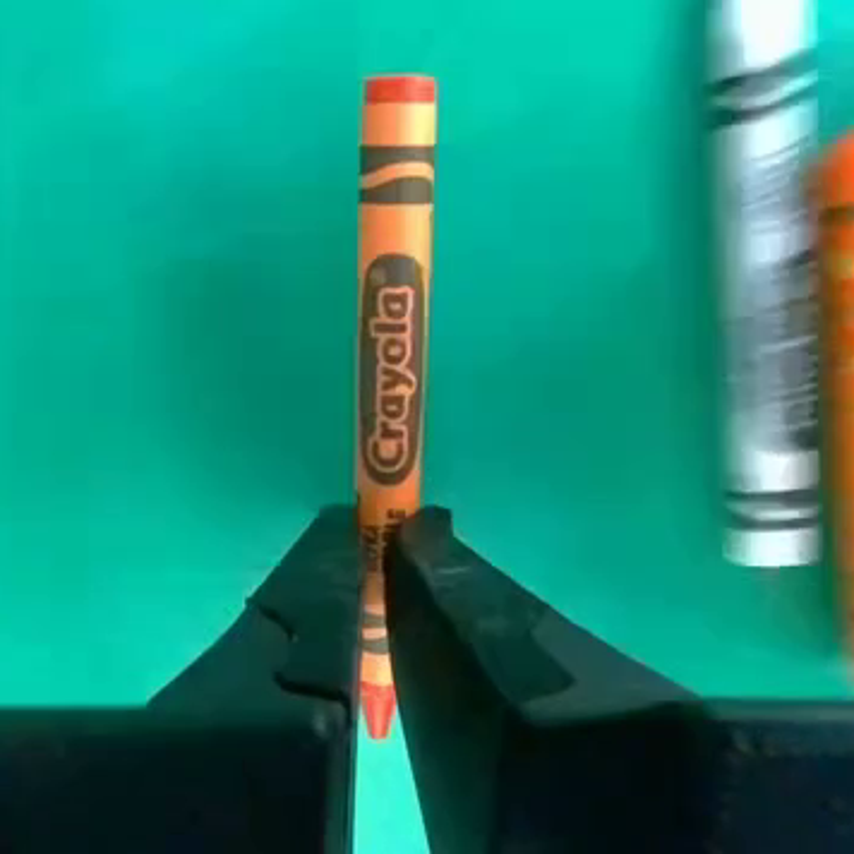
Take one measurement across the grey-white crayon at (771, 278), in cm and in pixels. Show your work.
Actual span: about 1.3 cm
Endpoints: (721, 280), (812, 277)
Apparent span = sqrt((812 - 721)^2 + (280 - 277)^2) = 91 px
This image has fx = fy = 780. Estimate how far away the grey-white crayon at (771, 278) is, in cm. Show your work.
Depth = focal length * actual span / apparent span = 780 * 1.3 / 91 = 11.1 cm
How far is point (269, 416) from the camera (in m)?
0.115
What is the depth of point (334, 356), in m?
0.113
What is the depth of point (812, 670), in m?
0.127
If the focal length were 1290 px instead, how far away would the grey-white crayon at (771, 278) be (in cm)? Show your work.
Depth = focal length * actual span / apparent span = 1290 * 1.3 / 91 = 18.4 cm
